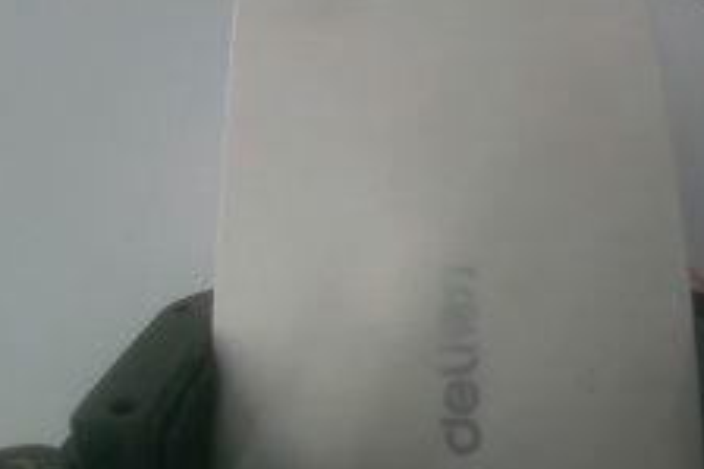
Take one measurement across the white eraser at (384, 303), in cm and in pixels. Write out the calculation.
Actual size ~ 5.9 cm
Edge pixels: (218, 303), (689, 303)
Apparent size = 689 - 218 = 471 px
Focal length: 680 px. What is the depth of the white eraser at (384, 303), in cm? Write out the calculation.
Depth = focal length * actual size / apparent size = 680 * 5.9 / 471 = 8.5 cm
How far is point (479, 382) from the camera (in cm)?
8.2
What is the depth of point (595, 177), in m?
0.09
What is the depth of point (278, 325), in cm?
8.3
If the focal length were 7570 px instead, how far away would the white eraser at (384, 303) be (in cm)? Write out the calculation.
Depth = focal length * actual size / apparent size = 7570 * 5.9 / 471 = 94.8 cm
